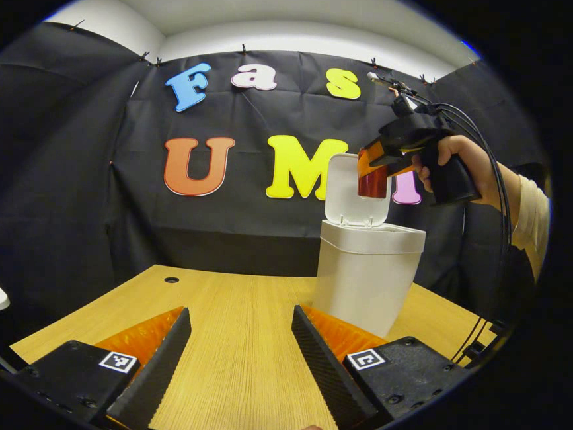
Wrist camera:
dist the open bin at column 367, row 274 to the spot at column 94, row 338? Approx. 507 mm.
How far is the open bin at column 367, row 274 from where the picture was taken? Approx. 324 mm.
Less than 100 mm between the lens and the spot at column 297, row 380? No.
Compare the depth of the spot at column 209, row 172 and the spot at column 94, row 338. Which is farther? The spot at column 209, row 172.
Between the spot at column 171, row 282 and the spot at column 360, row 131, which is nearer the lens? The spot at column 171, row 282.
How far back from the lens is the spot at column 170, row 190? Approx. 753 mm.
If you stretched a string from the spot at column 170, row 190 straight to the spot at column 269, row 250, how long would it be? Approx. 484 mm.
